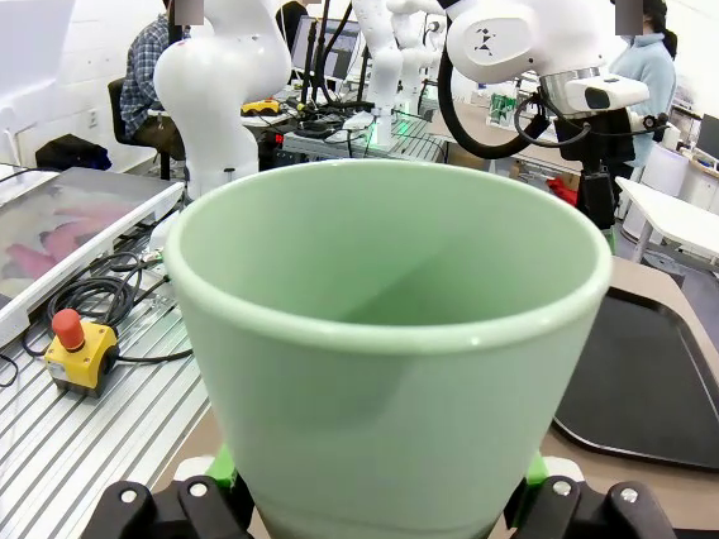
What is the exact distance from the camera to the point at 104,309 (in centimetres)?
61.4

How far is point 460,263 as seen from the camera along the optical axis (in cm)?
11.7

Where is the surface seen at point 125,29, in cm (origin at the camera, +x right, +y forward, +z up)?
(-158.1, 249.5, 161.8)

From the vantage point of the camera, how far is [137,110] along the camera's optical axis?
6.490 feet

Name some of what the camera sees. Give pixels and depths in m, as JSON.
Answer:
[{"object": "cup", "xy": [385, 351], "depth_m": 0.052}]

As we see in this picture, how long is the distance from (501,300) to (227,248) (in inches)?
2.63

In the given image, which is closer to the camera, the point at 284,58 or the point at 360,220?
the point at 360,220

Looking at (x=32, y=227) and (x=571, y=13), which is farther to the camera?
(x=32, y=227)

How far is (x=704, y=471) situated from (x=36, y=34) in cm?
148.7

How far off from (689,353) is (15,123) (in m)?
1.448

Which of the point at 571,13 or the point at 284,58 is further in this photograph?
the point at 284,58

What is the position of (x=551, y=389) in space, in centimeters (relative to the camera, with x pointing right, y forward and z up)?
(3.0, 6.5, -1.9)

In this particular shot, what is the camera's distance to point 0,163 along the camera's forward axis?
0.837 metres

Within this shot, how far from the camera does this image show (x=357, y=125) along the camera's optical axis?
1627mm

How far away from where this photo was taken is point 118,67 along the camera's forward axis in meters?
2.574

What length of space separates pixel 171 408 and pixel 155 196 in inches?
20.84

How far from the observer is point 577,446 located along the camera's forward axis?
0.358 metres

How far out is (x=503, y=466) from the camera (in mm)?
71
